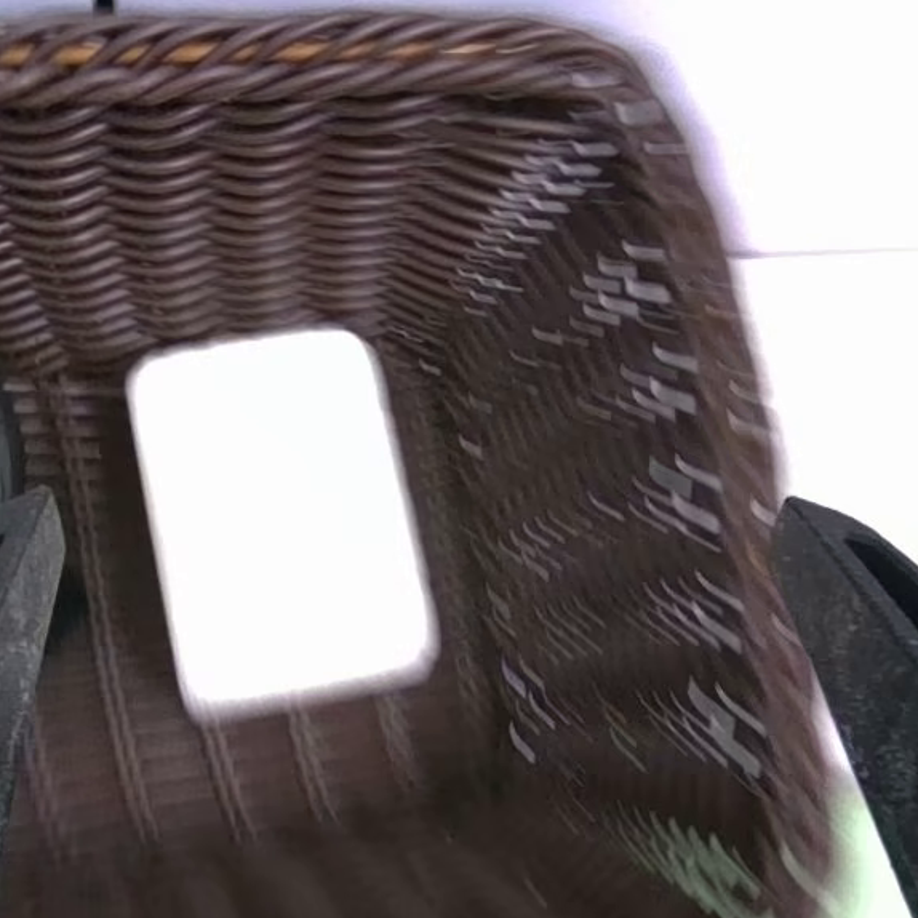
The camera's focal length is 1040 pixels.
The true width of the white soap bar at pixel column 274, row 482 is 7.0 cm.
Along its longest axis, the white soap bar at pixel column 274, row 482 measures 10.1 cm.
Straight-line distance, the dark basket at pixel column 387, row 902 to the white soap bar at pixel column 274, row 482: 11.7 cm.
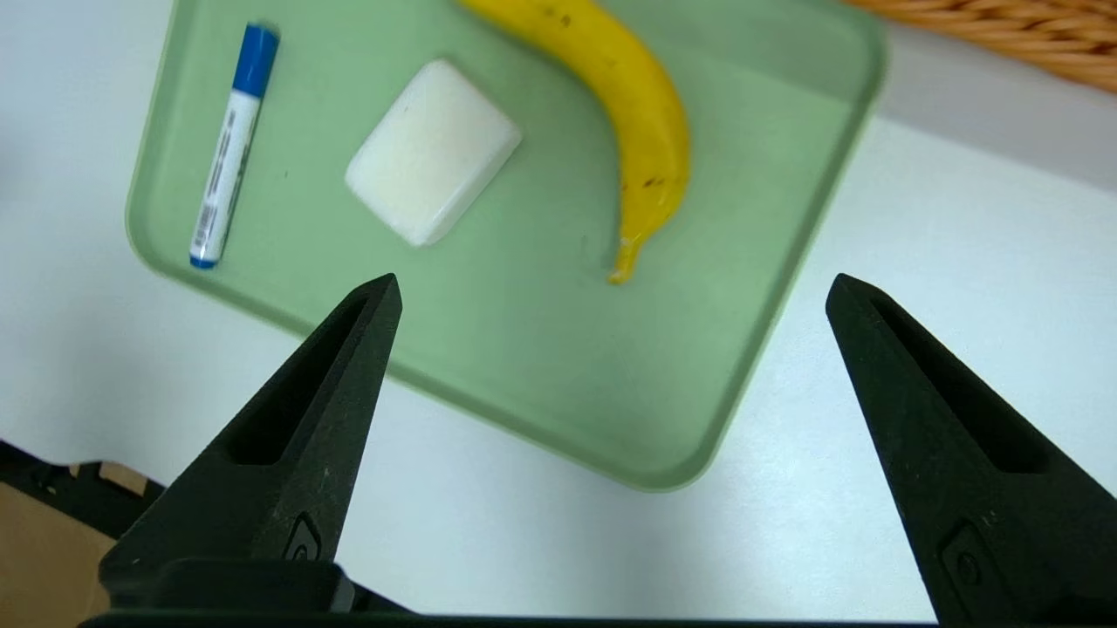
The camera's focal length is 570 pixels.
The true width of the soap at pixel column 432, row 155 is 8.4 cm.
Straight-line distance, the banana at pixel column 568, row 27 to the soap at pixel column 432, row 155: 9.1 cm.
